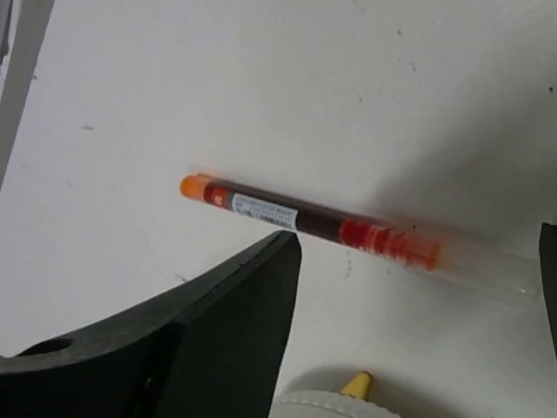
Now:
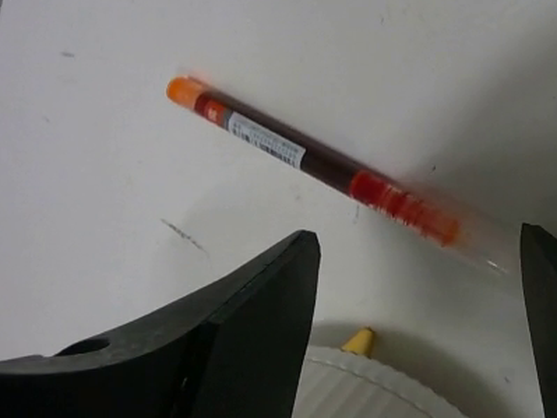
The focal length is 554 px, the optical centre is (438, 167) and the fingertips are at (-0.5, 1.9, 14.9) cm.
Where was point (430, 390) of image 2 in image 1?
out of view
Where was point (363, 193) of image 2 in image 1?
[351, 238]
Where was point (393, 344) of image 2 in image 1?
[389, 389]
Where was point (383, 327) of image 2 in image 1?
[379, 371]
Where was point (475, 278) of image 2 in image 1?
[461, 309]
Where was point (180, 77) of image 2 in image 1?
[191, 175]
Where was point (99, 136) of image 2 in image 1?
[117, 207]
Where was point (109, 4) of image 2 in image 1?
[124, 89]
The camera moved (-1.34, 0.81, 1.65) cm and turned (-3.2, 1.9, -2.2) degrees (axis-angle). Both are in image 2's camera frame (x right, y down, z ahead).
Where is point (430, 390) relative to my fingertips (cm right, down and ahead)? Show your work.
Same point in image 1: out of view, so can't triangulate
Estimated depth ≈ 19.1 cm
Right of the camera = (x - centre x) × depth / focal length = (430 - 438) × 19.1 / 554 = -0.3 cm
Down from the camera = (y - centre y) × depth / focal length = (390 - 167) × 19.1 / 554 = 7.7 cm
From the fingertips = (right, down, depth) - fingertips = (-0.3, 7.7, 19.1) - (-0.5, 1.9, 14.9) = (0.2, 5.8, 4.2) cm
Would closing now pinch that exact spot? no
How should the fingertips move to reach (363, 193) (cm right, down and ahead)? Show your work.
Same point in image 1: (351, 238)
Lens distortion: small
With the camera's turn undone = (351, 238) rotated by (3.2, -1.9, 2.2) degrees = (331, 203)
Disparity in x = 331 - 363 = -32 px
Pixels from centre = 331 - 438 = -107 px
Depth = (focal length × move right - pixels from centre × move ahead) / disparity = (554 × (-1.34) - (-107) × 1.65) / (-32) = (-742.36 - (-176.55)) / (-32) = -565.81 / (-32) = 17.7 cm
Right of the camera = (x - centre x) × depth / focal length = (363 - 438) × 17.7 / 554 = -2.4 cm
Down from the camera = (y - centre y) × depth / focal length = (193 - 167) × 17.7 / 554 = 0.8 cm
From the fingertips = (right, down, depth) - fingertips = (-2.4, 0.8, 17.7) - (-0.5, 1.9, 14.9) = (-1.9, -1.1, 2.8) cm
Would closing now pinch that exact spot? no
